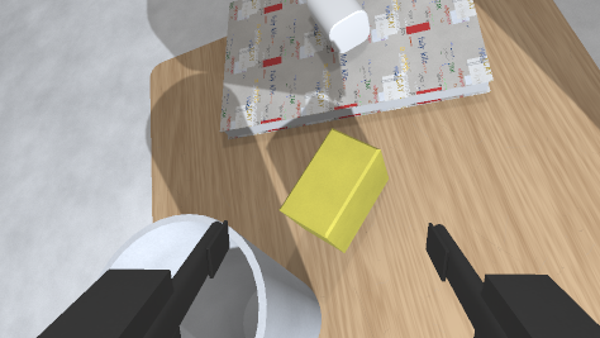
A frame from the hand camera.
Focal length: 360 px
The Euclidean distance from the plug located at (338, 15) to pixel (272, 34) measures 76 millimetres.
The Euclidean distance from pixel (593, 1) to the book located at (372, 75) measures 161 millimetres.
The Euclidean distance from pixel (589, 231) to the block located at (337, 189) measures 146 millimetres.
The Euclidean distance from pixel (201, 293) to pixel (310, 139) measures 135 millimetres.
